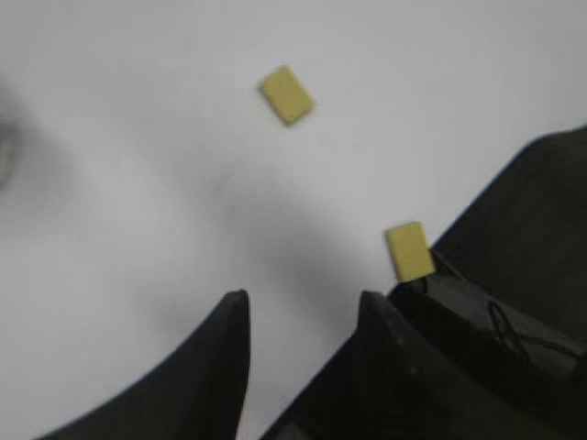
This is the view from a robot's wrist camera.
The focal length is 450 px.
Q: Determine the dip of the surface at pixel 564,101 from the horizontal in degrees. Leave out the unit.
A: 0
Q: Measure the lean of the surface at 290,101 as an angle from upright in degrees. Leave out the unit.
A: 83
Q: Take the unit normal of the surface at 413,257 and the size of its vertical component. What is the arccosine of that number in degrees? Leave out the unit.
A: 5
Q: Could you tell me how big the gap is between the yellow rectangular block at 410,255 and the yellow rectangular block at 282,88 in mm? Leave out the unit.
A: 86
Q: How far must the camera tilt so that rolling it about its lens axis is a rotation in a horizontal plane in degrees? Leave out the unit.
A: 11
